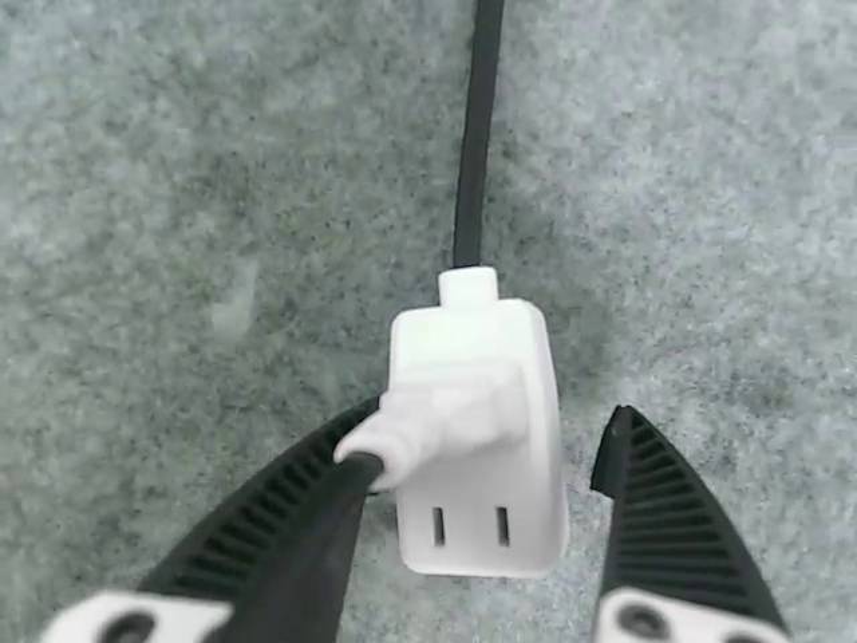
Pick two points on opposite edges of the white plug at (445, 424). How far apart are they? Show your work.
Actual size ~ 4.9 cm
Edges: (435, 307), (459, 574)
Size in pixels = sqrt((459 - 435)**2 + (574 - 307)**2) = 268 px
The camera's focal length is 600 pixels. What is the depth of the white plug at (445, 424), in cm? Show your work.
Depth = focal length * actual size / size in pixels = 600 * 4.9 / 268 = 11.0 cm
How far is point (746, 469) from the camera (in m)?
0.14
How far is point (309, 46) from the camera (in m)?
0.13
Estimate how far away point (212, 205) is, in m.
0.13
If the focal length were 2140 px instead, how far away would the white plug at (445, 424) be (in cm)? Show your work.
Depth = focal length * actual size / size in pixels = 2140 * 4.9 / 268 = 39.1 cm
